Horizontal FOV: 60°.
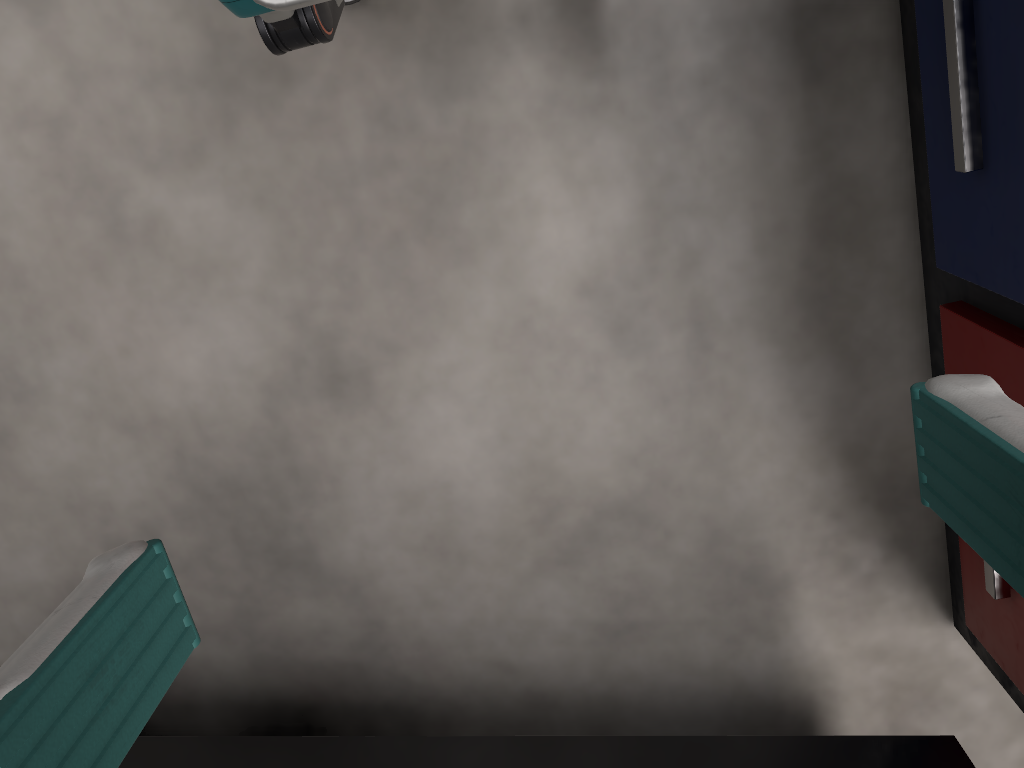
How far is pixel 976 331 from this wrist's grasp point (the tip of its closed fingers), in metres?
1.057

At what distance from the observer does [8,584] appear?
1.456 meters

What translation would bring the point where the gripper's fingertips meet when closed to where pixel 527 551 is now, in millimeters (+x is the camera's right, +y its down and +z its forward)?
(21, 245, 1247)

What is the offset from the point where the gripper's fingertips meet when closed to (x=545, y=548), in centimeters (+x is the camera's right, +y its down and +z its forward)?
(5.0, 23.9, 124.5)

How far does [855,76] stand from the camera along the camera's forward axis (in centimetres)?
118.3

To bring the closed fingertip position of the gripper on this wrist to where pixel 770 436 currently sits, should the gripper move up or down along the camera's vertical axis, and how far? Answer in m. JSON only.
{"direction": "down", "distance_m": 0.055}

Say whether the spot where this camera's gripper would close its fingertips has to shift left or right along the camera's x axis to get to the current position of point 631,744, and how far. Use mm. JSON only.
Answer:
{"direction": "right", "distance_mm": 154}

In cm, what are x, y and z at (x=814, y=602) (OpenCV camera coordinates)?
(49.5, 35.7, 143.7)

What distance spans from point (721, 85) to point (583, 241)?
279 millimetres

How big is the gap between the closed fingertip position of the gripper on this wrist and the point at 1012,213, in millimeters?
936

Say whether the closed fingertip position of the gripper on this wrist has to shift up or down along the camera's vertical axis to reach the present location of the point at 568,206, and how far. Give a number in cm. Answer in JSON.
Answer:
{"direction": "up", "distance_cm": 27.7}

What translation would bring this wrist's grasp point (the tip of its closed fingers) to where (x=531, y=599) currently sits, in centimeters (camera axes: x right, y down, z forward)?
(2.8, 32.9, 127.5)

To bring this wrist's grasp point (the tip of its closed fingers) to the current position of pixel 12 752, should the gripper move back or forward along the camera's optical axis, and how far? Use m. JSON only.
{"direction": "back", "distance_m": 0.048}

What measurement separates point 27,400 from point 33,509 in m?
0.187

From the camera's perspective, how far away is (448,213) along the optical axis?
1.251 meters

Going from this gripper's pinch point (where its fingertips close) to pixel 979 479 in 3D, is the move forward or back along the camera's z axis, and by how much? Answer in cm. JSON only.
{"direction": "back", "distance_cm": 3.2}

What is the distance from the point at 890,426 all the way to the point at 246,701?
1.158 meters

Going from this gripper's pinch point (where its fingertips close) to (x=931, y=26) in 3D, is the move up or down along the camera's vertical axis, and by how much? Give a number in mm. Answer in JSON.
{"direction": "up", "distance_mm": 438}

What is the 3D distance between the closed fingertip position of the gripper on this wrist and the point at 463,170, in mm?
1112

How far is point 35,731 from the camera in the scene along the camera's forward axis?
12.9 cm
